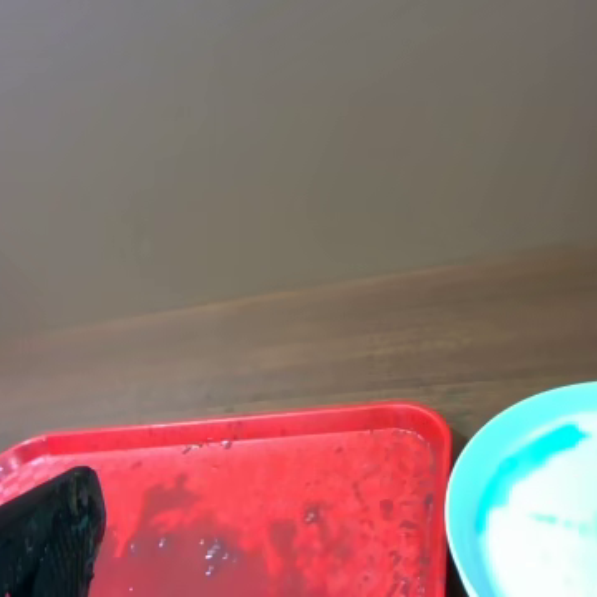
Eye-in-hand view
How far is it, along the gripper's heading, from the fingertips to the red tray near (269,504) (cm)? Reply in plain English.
The red tray lies ahead of the gripper tips, along the gripper axis, by 19.1 cm.
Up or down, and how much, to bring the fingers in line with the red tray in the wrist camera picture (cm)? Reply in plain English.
To bring the jaws onto the red tray vertically in the wrist view, the gripper should travel 19.9 cm down.
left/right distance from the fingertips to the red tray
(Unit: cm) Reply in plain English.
The side offset from the fingertips to the red tray works out to 6.2 cm left.
